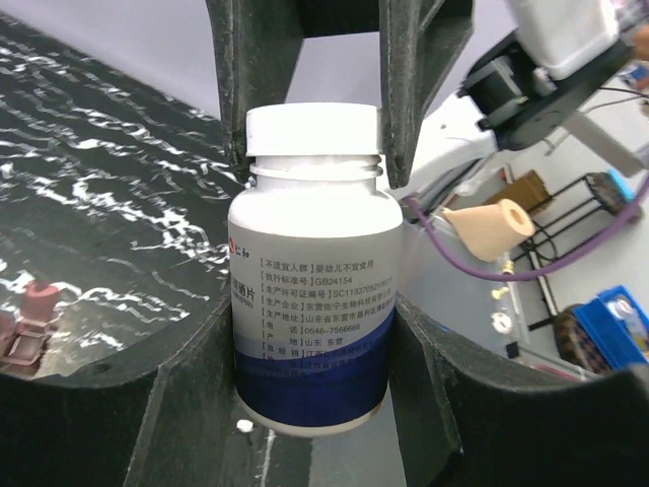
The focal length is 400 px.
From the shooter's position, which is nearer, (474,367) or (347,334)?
(474,367)

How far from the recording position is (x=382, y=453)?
20.03 inches

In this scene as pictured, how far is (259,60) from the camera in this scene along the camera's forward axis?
0.121 m

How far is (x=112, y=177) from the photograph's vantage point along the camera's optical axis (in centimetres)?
53.0

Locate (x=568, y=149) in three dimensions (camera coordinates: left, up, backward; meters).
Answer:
(-1.724, 0.666, -2.695)

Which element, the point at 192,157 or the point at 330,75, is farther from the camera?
the point at 330,75

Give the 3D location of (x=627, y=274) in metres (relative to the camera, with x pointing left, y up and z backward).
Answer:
(-1.651, -0.147, -2.088)

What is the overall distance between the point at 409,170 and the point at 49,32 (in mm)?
746

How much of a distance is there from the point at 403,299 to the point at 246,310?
0.050 m

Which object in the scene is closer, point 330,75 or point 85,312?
point 85,312

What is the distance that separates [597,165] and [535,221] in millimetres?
484

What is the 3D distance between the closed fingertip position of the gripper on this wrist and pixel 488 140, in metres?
0.322

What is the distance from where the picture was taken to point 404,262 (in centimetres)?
74.1

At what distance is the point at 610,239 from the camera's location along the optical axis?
2.238 m

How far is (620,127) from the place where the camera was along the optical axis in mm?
2176

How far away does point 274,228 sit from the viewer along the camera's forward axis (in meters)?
0.096

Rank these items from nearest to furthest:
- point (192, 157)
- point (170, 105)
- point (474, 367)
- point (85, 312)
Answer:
point (474, 367)
point (85, 312)
point (192, 157)
point (170, 105)

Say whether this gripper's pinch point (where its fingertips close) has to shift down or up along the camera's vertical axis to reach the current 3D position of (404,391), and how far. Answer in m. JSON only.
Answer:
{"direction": "down", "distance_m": 0.022}

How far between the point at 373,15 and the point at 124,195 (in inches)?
18.45

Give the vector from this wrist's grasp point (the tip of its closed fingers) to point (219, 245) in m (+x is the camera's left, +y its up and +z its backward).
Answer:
(0.135, 0.021, -0.408)

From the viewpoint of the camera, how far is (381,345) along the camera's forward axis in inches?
4.49

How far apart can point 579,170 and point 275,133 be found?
2.994 m

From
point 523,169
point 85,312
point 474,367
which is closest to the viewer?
point 474,367

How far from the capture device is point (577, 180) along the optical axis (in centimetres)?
242.8

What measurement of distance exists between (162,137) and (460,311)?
23.73 inches

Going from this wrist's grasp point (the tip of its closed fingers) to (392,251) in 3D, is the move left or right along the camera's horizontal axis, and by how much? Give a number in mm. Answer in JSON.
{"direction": "right", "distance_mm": 22}

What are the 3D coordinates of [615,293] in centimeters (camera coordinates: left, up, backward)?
(-86.0, -13.5, -113.3)
